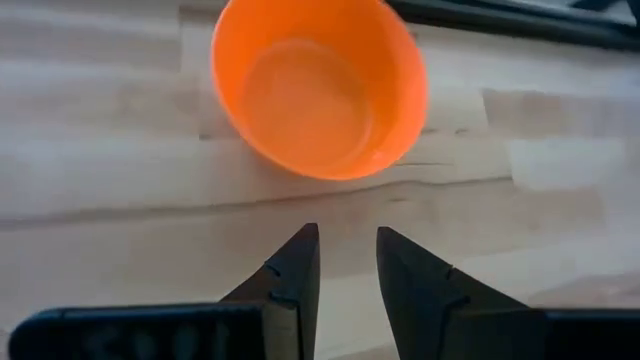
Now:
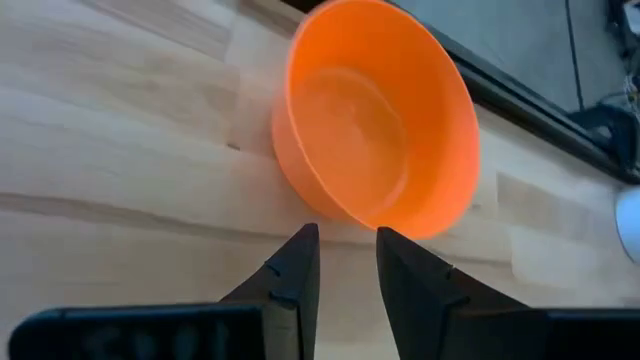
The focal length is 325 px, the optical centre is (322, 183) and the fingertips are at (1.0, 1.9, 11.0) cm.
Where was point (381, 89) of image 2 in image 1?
[332, 48]
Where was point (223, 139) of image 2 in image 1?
[196, 135]
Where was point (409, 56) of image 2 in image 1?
[345, 12]
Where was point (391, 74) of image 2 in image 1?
[335, 32]
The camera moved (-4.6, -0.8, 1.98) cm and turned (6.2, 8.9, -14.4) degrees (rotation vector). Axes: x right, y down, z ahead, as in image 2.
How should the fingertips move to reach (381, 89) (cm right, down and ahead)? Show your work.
Match in image 1: (332, 48)
Lens distortion: small
With the camera's turn undone = (332, 48) rotated by (-6.2, -8.9, 14.4) degrees = (310, 88)
Disparity in x = 310 - 381 = -71 px
Pixels from centre = 310 - 322 = -12 px
Depth = (focal length · move right - pixels from centre · move ahead) / disparity = (325 · (-4.6) - (-12) · 1.98) / (-71) = (-1495 - (-23.76)) / (-71) = -1471.24 / (-71) = 20.7 cm
Right of the camera = (x - centre x) · depth / focal length = (381 - 322) · 20.7 / 325 = 3.8 cm
Down from the camera = (y - centre y) · depth / focal length = (89 - 183) · 20.7 / 325 = -6.0 cm
Offset = (right, down, depth) - fingertips = (3.8, -6.0, 20.7) - (1.0, 1.9, 11.0) = (2.8, -7.9, 9.7) cm
Would the fingertips close on that exact spot? no
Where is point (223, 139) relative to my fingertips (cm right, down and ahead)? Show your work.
Match in image 1: (196, 135)
Lens distortion: small
With the camera's turn undone = (196, 135) rotated by (-6.2, -8.9, 14.4) degrees = (150, 130)
Disparity in x = 150 - 223 = -73 px
Pixels from centre = 150 - 322 = -172 px
Depth = (focal length · move right - pixels from centre · move ahead) / disparity = (325 · (-4.6) - (-172) · 1.98) / (-73) = (-1495 - (-340.56)) / (-73) = -1154.44 / (-73) = 15.8 cm
Right of the camera = (x - centre x) · depth / focal length = (223 - 322) · 15.8 / 325 = -4.8 cm
Down from the camera = (y - centre y) · depth / focal length = (139 - 183) · 15.8 / 325 = -2.1 cm
Offset = (right, down, depth) - fingertips = (-4.8, -2.1, 15.8) - (1.0, 1.9, 11.0) = (-5.8, -4.0, 4.8) cm
Would the fingertips close on that exact spot? no
